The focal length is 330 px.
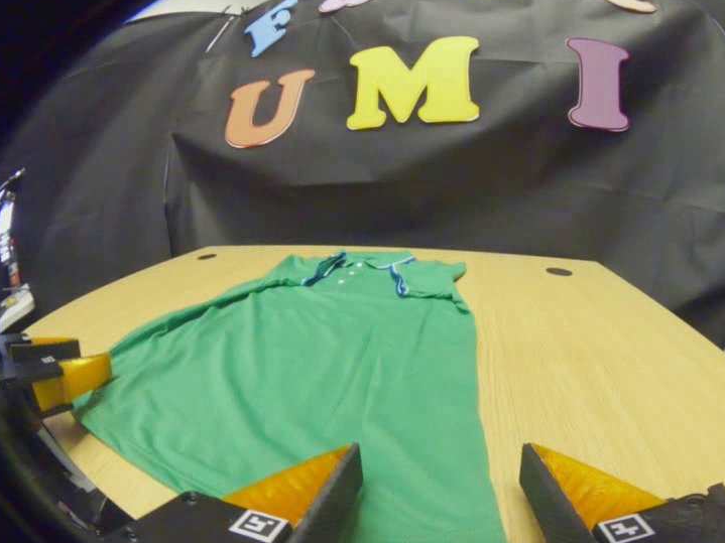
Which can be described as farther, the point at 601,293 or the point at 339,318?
the point at 601,293

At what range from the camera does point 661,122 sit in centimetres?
41.5

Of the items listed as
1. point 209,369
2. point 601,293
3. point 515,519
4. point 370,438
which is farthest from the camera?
point 601,293

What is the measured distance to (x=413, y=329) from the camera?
1.126 ft

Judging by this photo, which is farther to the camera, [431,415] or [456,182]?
[456,182]

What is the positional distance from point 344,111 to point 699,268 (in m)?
0.97

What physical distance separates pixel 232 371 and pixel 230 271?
1.341 feet

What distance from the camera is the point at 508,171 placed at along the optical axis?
2.136ft

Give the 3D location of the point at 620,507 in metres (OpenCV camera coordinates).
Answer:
(0.077, 0.086, 0.049)

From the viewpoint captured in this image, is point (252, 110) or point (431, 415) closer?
point (431, 415)

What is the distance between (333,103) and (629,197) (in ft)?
2.62

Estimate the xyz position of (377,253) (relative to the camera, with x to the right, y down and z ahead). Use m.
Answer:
(0.031, -0.043, 0.677)

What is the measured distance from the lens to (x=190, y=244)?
1.07m

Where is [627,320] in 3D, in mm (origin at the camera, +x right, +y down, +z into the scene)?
(348, 66, 316)

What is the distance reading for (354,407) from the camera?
0.23m

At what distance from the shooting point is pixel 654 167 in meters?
0.46

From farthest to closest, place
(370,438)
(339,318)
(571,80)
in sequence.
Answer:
(571,80), (339,318), (370,438)

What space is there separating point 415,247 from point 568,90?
1.942 ft

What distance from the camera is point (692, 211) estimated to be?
1.343ft

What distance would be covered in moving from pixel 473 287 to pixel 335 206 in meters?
0.50

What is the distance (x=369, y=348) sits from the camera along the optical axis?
31.2cm

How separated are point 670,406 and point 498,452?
17.3cm

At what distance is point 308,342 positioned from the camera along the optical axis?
0.33 meters
